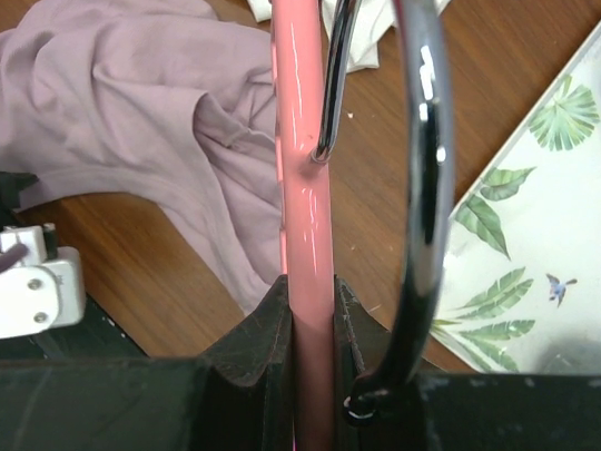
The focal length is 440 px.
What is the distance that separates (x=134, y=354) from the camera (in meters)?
0.398

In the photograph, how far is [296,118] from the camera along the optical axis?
0.107 metres

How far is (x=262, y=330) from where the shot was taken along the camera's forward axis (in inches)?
3.75

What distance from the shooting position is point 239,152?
0.380 meters

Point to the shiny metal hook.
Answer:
[427,126]

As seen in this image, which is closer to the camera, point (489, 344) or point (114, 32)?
point (114, 32)

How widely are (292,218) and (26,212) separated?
37.7 centimetres

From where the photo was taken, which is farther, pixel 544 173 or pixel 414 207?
pixel 544 173

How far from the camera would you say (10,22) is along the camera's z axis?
39.4 centimetres

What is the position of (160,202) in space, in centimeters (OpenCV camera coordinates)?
(-12.3, -2.1, 39.1)

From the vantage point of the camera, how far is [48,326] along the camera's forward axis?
0.240 m

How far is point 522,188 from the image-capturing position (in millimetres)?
400

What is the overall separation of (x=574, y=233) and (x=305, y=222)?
39.2 centimetres

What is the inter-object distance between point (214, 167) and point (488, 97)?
0.857ft

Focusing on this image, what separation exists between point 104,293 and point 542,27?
47.7 cm

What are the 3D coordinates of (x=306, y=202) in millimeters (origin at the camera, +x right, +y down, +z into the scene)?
(2, -6, 107)

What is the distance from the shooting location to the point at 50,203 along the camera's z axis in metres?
0.397
